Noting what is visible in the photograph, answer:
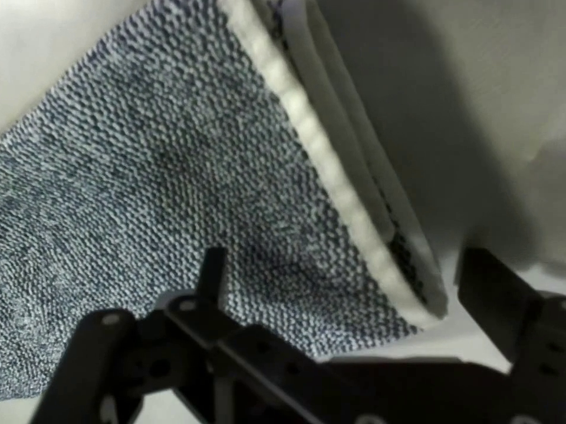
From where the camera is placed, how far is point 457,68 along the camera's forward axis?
5.70 inches

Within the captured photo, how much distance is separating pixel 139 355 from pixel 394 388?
2.44 inches

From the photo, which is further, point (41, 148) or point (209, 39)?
point (41, 148)

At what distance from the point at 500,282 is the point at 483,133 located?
5.1cm

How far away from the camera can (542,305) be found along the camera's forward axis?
120 mm

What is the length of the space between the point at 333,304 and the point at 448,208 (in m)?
0.06

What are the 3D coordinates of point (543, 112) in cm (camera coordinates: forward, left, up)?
(14.3, -8.4, 3.2)

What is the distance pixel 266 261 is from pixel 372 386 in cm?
7.9

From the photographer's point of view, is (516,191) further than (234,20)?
Yes

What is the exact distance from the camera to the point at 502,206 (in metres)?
0.16

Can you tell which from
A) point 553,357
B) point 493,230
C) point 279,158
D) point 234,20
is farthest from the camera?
point 493,230

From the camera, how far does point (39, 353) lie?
235 millimetres

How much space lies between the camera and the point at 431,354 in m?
0.20

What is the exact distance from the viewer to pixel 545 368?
0.09 meters

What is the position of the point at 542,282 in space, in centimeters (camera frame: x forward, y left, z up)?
(16.8, -9.8, -2.7)

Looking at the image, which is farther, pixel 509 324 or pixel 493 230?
pixel 493 230

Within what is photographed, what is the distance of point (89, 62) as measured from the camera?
5.77 inches

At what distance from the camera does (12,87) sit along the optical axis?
0.20m

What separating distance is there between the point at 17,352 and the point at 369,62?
241mm

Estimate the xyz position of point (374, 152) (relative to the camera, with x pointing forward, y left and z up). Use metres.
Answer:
(0.155, -0.032, 0.021)

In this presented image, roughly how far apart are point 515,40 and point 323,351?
127 millimetres

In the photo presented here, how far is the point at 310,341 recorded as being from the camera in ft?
0.56

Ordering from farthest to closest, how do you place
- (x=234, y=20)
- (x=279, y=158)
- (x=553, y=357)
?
1. (x=279, y=158)
2. (x=234, y=20)
3. (x=553, y=357)
